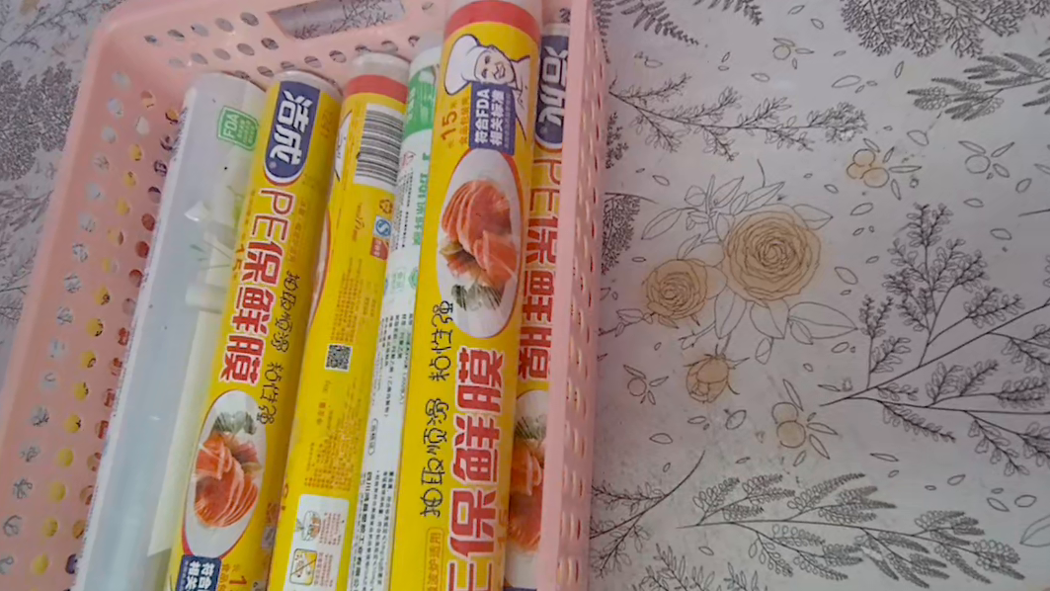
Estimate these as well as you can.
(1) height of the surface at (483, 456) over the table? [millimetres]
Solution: 64 millimeters
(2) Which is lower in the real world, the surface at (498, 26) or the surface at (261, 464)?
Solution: the surface at (261, 464)
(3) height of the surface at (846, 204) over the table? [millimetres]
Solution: 0 millimeters
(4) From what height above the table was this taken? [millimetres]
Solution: 277 millimeters
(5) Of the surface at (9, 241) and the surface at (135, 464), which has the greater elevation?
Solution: the surface at (135, 464)
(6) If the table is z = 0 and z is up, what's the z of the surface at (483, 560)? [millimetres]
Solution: 61 millimeters
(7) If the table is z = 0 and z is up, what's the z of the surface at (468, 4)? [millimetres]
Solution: 77 millimeters
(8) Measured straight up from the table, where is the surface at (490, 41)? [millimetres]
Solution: 76 millimeters
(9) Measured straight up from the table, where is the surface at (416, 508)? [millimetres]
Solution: 68 millimeters
